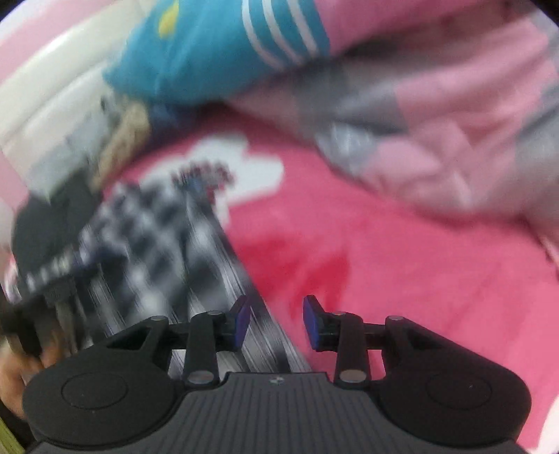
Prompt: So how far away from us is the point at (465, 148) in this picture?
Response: 16.1 centimetres

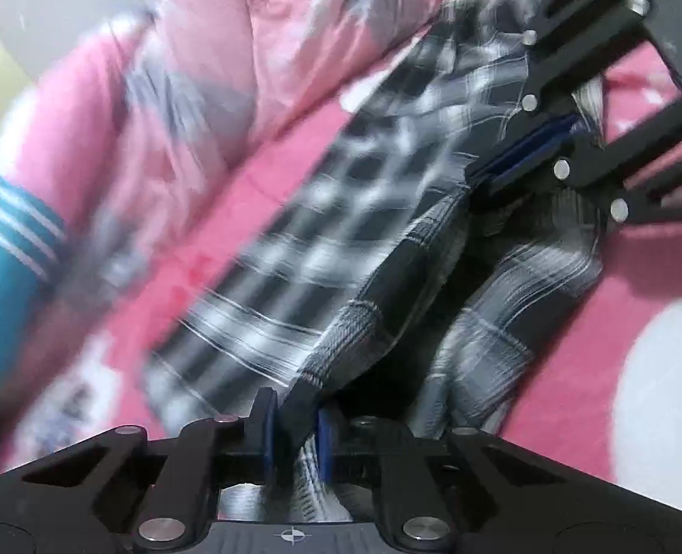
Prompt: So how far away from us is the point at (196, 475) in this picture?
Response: 7.4 centimetres

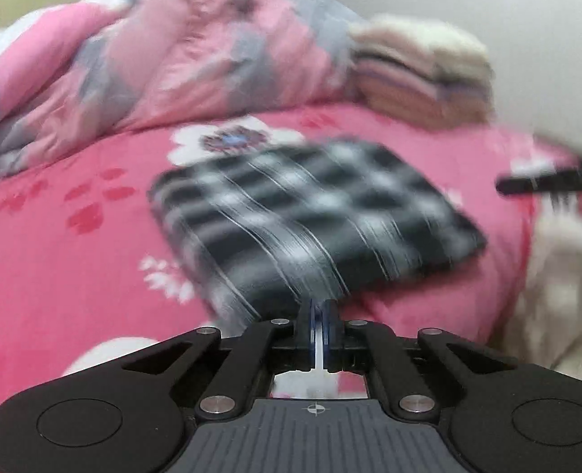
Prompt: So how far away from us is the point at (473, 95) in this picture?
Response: 61.7 centimetres

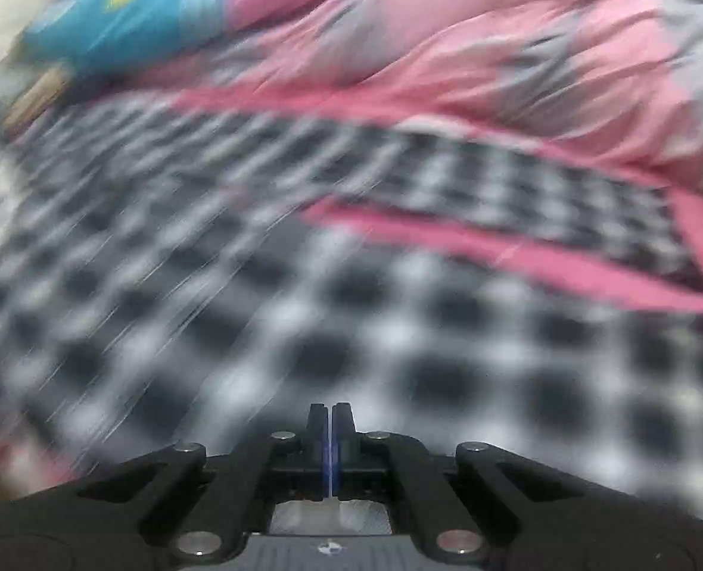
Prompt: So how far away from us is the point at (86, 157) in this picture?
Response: 44.7 centimetres

